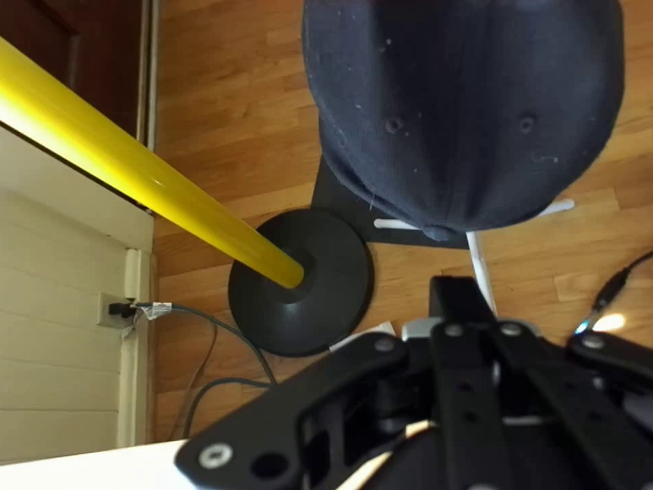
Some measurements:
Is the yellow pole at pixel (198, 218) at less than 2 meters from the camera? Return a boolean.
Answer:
true
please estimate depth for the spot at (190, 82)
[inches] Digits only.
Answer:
58.3
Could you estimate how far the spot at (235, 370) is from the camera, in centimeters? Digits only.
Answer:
113.2
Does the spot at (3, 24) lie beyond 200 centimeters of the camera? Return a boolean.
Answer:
false
